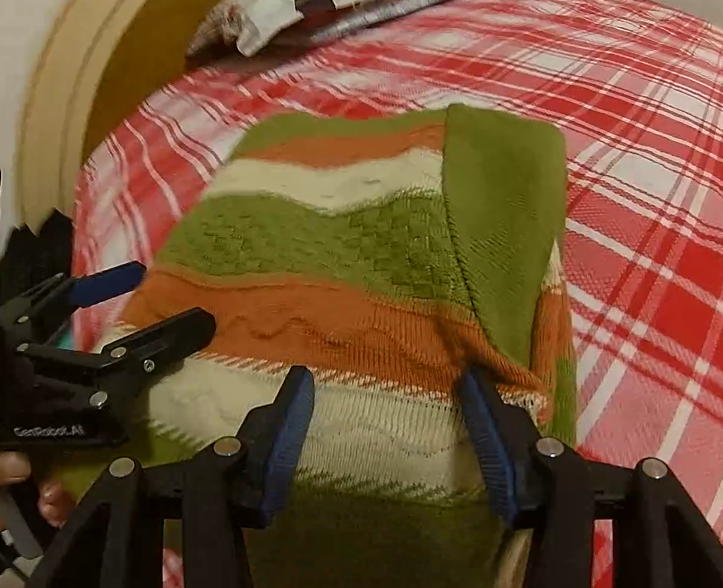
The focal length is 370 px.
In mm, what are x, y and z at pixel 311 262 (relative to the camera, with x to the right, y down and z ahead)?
(-20, -13, 148)

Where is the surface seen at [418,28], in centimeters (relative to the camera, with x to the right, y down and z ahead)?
(8.6, -42.9, 48.3)

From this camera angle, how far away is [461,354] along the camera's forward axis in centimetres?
11.0

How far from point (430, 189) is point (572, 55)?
0.360 metres

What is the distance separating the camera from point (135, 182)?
375 mm

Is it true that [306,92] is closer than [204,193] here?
No

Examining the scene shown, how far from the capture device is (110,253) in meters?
0.311

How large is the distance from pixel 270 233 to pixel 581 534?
15.9 centimetres

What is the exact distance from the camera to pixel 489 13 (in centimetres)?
48.2

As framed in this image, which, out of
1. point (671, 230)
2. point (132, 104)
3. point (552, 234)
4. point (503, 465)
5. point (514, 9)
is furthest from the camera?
point (132, 104)

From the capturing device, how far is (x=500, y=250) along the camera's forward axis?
12.0cm

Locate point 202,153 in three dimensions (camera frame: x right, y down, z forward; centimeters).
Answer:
(-17.1, -14.6, 34.8)

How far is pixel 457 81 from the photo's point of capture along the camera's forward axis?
0.315 meters

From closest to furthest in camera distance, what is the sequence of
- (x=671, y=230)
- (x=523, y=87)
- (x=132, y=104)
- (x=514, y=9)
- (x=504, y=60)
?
(x=671, y=230) → (x=523, y=87) → (x=504, y=60) → (x=514, y=9) → (x=132, y=104)

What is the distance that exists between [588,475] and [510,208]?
3.93 inches

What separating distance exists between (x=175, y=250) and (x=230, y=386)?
0.086 m

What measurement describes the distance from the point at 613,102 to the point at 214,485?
0.371 m

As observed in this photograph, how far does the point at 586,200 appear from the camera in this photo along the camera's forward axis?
180 mm

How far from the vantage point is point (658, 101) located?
229 millimetres

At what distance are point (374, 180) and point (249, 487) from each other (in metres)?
0.141

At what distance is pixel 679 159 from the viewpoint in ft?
0.597

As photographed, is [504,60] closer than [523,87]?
No
